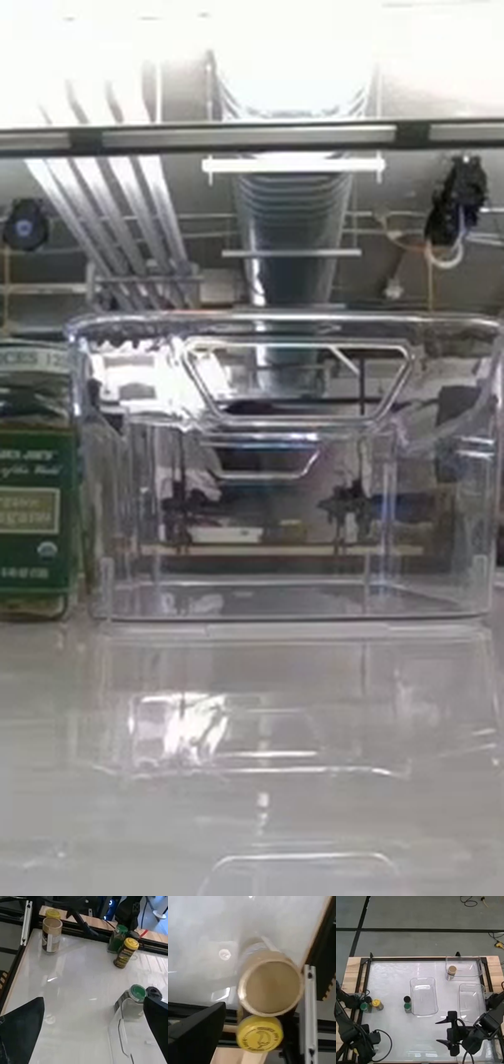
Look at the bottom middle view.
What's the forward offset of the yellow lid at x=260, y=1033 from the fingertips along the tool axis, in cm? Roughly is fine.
3 centimetres or so.
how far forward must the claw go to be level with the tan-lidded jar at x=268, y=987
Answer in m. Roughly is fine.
Approx. 0.02 metres.
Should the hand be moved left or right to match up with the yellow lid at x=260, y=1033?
Left!
